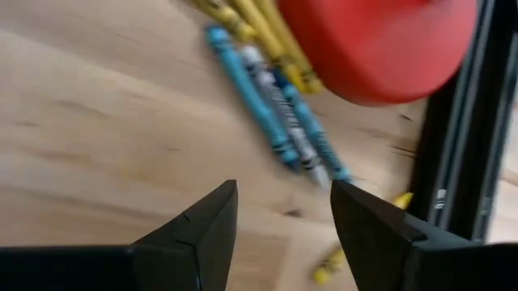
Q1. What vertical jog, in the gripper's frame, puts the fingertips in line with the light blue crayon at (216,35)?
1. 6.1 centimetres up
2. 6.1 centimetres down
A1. 1

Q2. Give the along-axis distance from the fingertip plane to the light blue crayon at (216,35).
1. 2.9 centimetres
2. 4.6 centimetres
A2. 2

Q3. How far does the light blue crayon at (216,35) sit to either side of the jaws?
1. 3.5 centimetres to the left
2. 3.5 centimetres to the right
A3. 1

